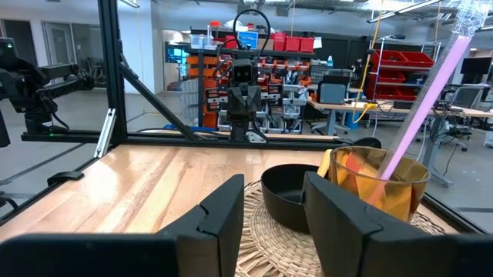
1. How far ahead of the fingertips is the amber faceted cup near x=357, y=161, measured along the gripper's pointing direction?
About 152 mm, forward only.
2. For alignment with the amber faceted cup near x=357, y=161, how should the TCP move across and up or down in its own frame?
Move the gripper 110 mm right and 62 mm down.
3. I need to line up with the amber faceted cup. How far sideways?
110 mm right, approximately.
